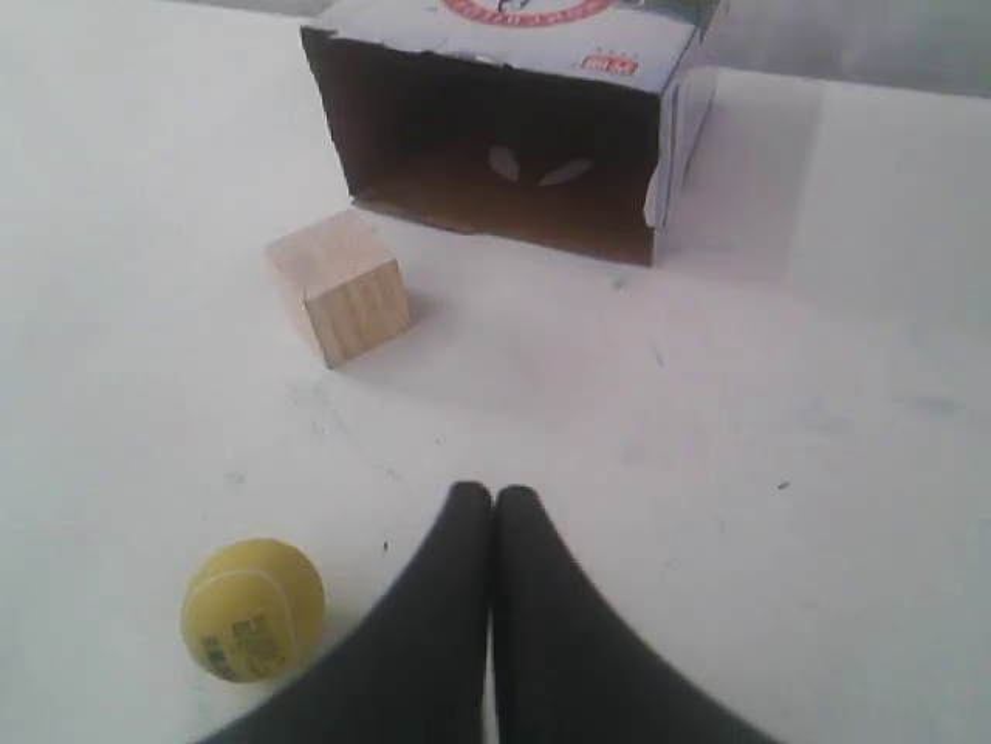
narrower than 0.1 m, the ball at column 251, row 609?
yep

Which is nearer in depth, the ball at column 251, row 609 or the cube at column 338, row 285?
Of the ball at column 251, row 609 and the cube at column 338, row 285, nearest the camera position is the ball.

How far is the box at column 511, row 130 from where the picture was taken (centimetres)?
The camera sees the box at column 511, row 130 at a depth of 63.0 cm.

